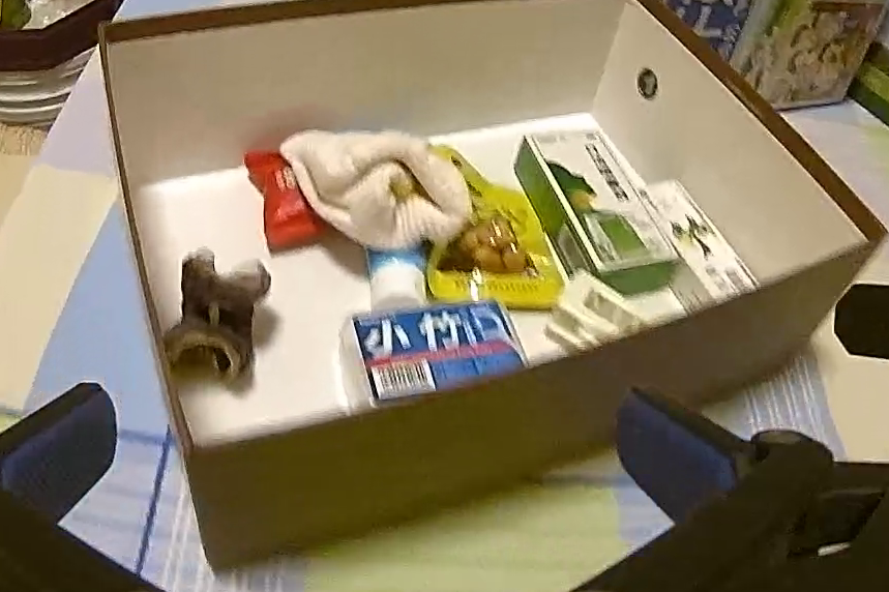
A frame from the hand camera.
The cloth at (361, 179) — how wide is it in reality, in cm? 5.9 cm
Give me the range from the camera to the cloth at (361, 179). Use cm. 39.3 cm
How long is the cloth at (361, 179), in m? 0.090 m
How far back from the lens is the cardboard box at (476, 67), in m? 0.486 m
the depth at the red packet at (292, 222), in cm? 42.7 cm
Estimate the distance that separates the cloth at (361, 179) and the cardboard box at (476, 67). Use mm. 139 mm
